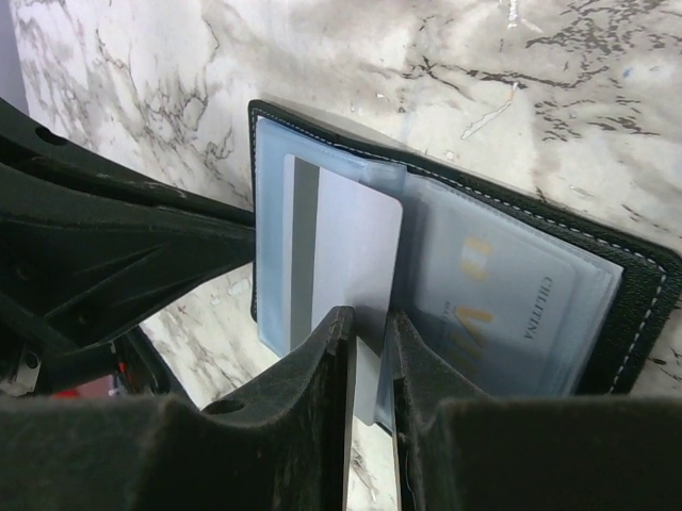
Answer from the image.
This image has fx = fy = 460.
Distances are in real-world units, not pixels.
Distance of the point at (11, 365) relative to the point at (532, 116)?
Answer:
~0.185 m
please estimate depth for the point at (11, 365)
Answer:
Around 0.170 m.
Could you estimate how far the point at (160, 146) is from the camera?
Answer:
0.276 m or so.
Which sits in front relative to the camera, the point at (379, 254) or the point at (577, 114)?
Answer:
That's the point at (577, 114).
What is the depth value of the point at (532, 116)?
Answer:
About 0.104 m from the camera.
